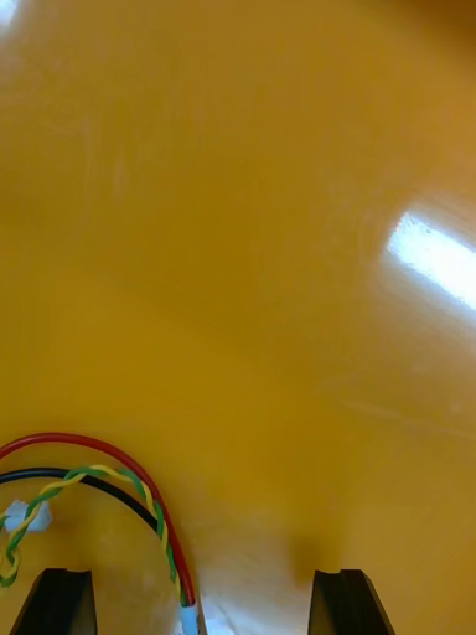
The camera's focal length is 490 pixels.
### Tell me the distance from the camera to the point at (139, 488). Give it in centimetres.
10.1 cm

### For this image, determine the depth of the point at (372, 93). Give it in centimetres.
9.3 cm

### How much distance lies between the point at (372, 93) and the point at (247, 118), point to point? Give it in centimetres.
2.3 cm

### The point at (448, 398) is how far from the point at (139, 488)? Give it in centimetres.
6.8 cm

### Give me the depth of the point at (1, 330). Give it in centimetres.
9.6 cm

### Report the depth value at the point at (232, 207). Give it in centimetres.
9.5 cm

